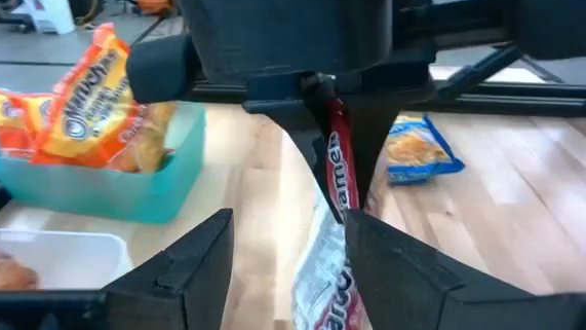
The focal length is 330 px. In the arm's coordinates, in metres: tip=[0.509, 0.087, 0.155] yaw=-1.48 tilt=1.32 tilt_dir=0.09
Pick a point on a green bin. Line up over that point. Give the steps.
Green bin: at (104, 177)
Where the gripper would land: (291, 222)
Error right in the image ≈ -0.140 m
Error up in the image ≈ 0.141 m
Image right, in the arm's axes = (cos(yaw), sin(yaw)) = (cos(-1.48), sin(-1.48)) = (0.091, -0.996)
Image up, in the arm's axes = (-sin(yaw), cos(yaw)) = (0.996, 0.091)
Move = error right · image right + error up · image up = -0.140 · (0.091, -0.996) + 0.141 · (0.996, 0.091) = (0.128, 0.152) m
Target = tip + move = (0.509, 0.087) + (0.128, 0.152) = (0.637, 0.239) m
Distance to move = √(0.128² + 0.152²) = 0.199 m
Lined up already (within 0.02 m)? 0.199 ≥ 0.02, so no
